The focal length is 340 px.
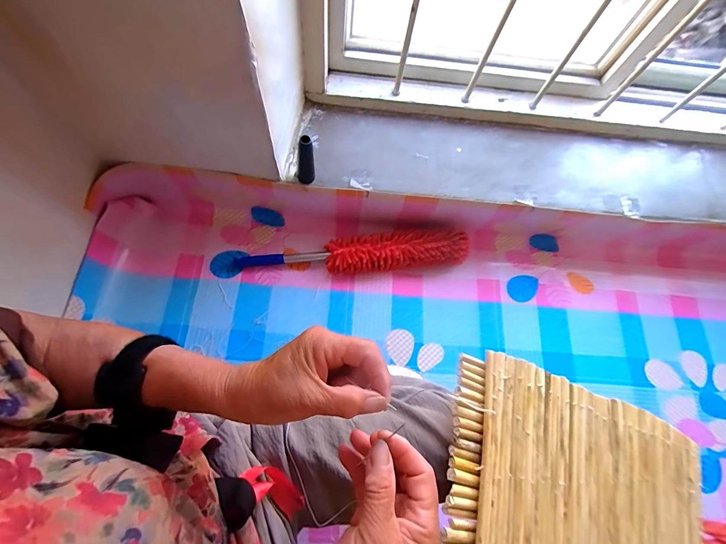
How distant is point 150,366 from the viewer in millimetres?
260

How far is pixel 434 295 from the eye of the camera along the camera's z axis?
0.838m

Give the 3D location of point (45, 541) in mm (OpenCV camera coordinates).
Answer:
(-161, 137, 174)

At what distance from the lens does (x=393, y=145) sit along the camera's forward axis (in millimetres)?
779

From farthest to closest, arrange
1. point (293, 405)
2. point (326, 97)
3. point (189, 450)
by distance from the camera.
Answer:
point (326, 97)
point (189, 450)
point (293, 405)

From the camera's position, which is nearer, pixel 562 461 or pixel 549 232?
pixel 562 461

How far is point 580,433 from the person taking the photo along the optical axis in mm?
406

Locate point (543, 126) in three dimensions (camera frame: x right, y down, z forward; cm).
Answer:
(43.3, -34.9, 82.0)

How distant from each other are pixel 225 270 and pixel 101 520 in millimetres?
678

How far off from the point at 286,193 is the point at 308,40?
29.9 cm

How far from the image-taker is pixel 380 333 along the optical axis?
2.617 feet

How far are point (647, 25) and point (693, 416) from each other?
832mm

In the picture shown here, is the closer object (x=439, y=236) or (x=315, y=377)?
(x=315, y=377)

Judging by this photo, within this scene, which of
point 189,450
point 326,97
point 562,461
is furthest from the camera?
point 326,97

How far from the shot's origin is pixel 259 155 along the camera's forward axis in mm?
670

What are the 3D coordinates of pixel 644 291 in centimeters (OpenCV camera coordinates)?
(71.2, 4.9, 86.6)

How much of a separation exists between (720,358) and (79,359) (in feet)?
3.974

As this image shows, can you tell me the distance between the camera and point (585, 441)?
406mm

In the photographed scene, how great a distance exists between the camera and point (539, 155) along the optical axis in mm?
810

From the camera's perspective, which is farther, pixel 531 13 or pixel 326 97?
pixel 326 97

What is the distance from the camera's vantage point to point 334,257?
804 millimetres

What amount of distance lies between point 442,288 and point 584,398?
44.5 centimetres

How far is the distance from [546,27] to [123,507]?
0.890 metres
